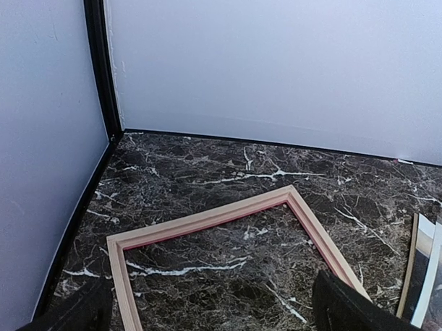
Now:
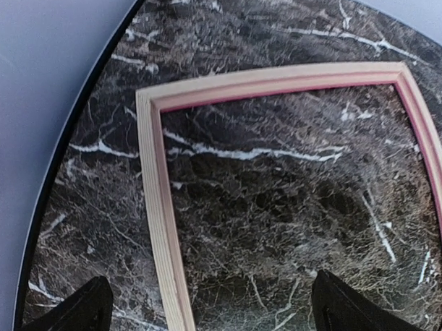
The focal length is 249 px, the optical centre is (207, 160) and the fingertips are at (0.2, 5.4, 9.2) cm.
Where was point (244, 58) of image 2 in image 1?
[174, 209]
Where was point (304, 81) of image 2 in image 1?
[214, 219]
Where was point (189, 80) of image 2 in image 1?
[139, 229]
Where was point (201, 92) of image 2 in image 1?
[147, 236]
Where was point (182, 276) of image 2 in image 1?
out of view
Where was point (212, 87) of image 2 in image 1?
[154, 232]
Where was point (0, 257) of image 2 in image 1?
out of view
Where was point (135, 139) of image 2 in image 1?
[108, 267]
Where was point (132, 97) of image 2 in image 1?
[103, 240]
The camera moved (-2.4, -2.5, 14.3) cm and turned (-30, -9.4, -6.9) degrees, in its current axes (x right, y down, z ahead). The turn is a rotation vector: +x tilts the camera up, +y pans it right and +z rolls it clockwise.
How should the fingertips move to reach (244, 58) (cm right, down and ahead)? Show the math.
In image 1: (174, 209)
Lens distortion: too large to triangulate
Estimated depth ≈ 26.1 cm
Right of the camera ≈ 4.2 cm
Down from the camera ≈ -11.5 cm
From the fingertips = (right, down, depth) - fingertips = (4.2, -11.5, 26.1) - (0.2, 5.4, 9.2) = (4.0, -16.9, 16.9) cm
Between the fingers? no
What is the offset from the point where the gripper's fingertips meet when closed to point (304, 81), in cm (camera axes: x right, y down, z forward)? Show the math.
In image 1: (214, 219)
Lens distortion: too large to triangulate
Estimated depth ≈ 23.7 cm
Right of the camera ≈ 10.2 cm
Down from the camera ≈ -8.3 cm
From the fingertips = (right, down, depth) - fingertips = (10.2, -8.3, 23.7) - (0.2, 5.4, 9.2) = (10.0, -13.7, 14.5) cm
Between the fingers? no
